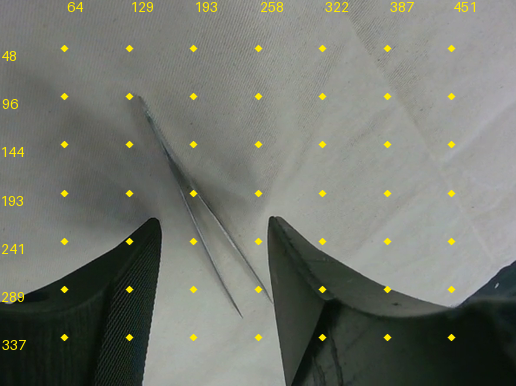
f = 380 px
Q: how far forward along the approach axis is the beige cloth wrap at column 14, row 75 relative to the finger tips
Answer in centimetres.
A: 0.9cm.
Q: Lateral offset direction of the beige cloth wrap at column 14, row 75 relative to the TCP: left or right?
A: Left.
